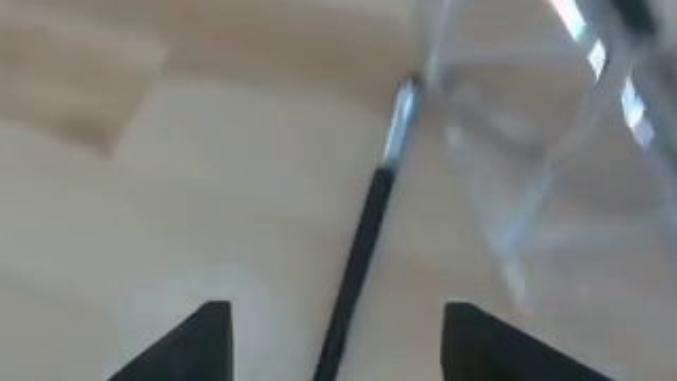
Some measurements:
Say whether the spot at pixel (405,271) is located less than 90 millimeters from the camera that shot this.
no

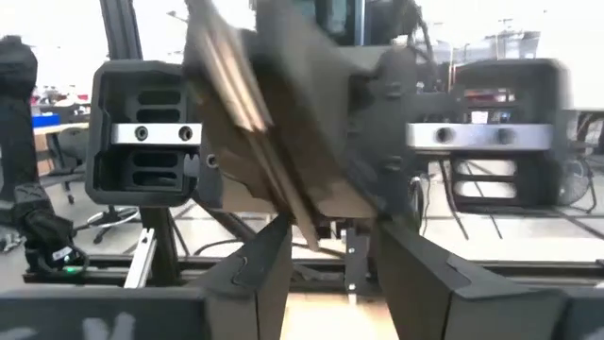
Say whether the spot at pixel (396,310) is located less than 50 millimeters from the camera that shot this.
no

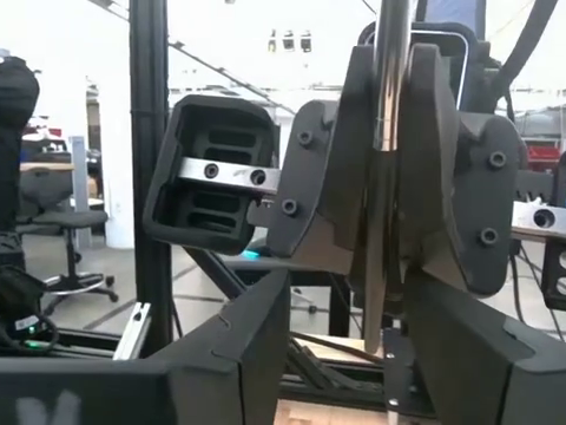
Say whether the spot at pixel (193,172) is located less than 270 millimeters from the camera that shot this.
yes

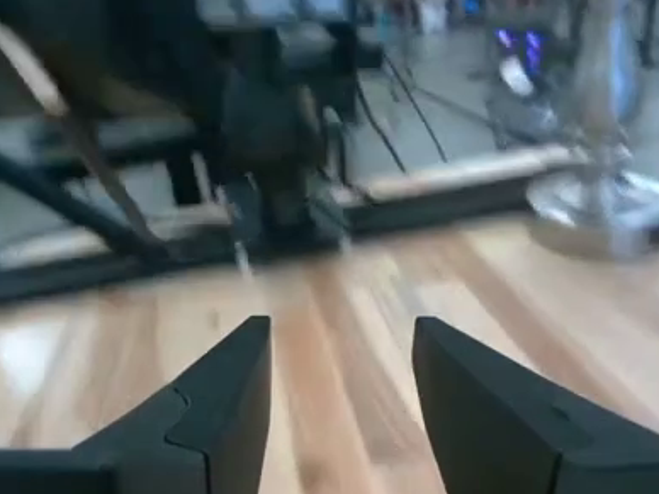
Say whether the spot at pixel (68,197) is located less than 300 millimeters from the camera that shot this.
no

